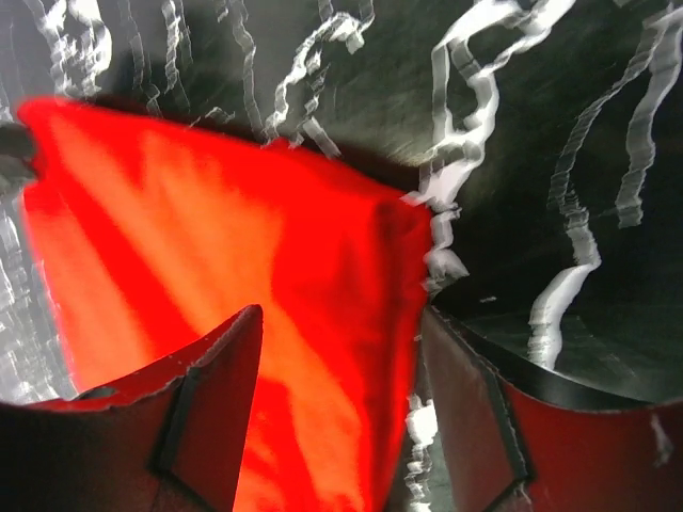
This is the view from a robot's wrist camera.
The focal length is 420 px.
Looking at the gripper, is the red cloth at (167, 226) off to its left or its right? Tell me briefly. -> left
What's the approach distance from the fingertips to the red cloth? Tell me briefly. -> Approximately 5 cm.
